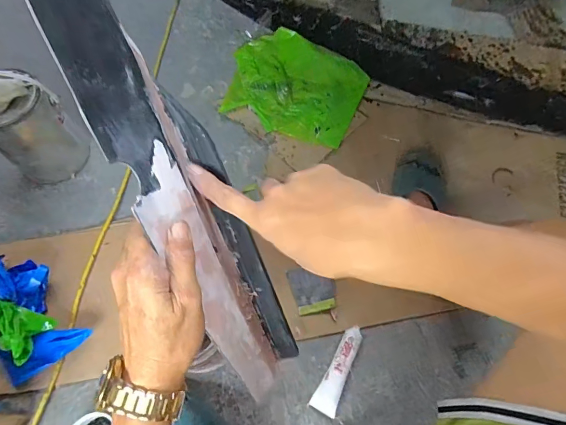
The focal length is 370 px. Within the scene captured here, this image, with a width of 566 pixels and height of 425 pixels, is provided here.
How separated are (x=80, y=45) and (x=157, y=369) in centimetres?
22.0

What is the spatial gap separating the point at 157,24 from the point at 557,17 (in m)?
1.284

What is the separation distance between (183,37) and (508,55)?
0.973 m

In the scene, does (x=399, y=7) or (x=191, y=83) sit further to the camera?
(x=399, y=7)

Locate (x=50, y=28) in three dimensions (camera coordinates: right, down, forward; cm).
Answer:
(-13.8, -10.9, 22.3)

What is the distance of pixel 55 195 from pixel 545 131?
125.9 centimetres

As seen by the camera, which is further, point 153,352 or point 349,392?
point 349,392

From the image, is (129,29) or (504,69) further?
(129,29)

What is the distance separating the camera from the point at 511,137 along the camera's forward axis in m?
0.962

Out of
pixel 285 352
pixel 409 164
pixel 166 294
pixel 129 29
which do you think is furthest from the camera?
pixel 129 29

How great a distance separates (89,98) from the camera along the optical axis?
242mm

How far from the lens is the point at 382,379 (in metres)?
0.727

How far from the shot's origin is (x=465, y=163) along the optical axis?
95.3cm

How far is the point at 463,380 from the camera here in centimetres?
73.9

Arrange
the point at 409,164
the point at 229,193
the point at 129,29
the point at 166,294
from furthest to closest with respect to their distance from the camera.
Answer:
the point at 129,29 > the point at 409,164 > the point at 229,193 > the point at 166,294

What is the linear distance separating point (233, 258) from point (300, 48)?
868 mm

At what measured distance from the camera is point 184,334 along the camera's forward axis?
0.860 feet

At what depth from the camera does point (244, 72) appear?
41.19 inches

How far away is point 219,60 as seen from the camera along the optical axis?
109.4 cm

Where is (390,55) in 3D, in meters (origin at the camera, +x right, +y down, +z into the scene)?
(0.314, -0.458, 1.089)

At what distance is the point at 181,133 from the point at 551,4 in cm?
136.0

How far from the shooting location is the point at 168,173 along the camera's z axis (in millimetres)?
289

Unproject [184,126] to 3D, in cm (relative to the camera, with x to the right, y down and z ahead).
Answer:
(-8.3, -7.3, 31.7)
